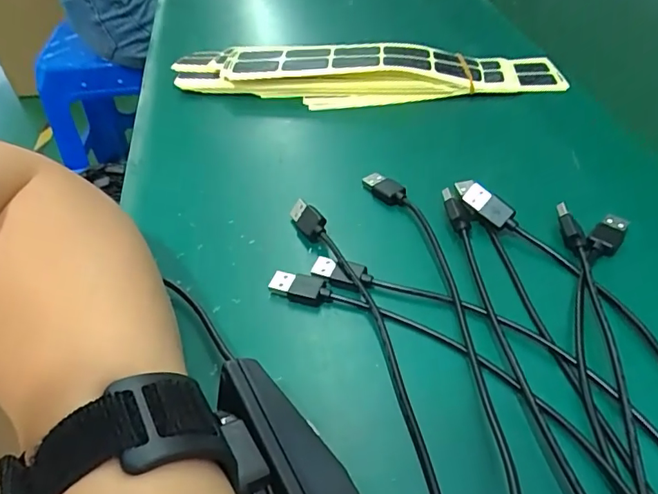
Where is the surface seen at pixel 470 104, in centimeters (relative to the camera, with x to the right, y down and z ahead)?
(11.0, -11.0, 39.2)

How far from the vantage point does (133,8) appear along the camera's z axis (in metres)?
0.963

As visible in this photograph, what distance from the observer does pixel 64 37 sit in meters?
1.128

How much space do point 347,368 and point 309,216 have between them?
0.313ft

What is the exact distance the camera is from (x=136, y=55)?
3.296 ft

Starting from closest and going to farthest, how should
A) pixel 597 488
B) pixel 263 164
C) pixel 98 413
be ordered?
1. pixel 98 413
2. pixel 597 488
3. pixel 263 164

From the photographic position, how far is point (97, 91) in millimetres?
1090

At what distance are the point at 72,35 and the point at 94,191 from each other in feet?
3.462

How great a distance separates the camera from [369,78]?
1.290 ft

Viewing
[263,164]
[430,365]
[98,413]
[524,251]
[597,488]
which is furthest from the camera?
[263,164]

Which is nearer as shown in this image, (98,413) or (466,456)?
(98,413)

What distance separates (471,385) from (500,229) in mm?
96

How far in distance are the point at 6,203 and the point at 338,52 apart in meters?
0.286

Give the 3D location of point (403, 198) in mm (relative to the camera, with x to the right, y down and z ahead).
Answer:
(45, -29, 305)

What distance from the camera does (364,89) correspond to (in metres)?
0.396

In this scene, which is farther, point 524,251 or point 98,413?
point 524,251

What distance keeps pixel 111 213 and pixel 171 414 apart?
13.0 cm

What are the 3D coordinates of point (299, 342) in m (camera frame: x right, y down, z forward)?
(-0.014, 0.047, 0.249)

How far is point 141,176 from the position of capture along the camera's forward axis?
1.141ft

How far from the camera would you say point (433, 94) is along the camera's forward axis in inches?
15.50

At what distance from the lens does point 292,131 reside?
0.382 m

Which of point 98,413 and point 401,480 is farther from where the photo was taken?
point 401,480

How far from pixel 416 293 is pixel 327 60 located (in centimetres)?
22.8
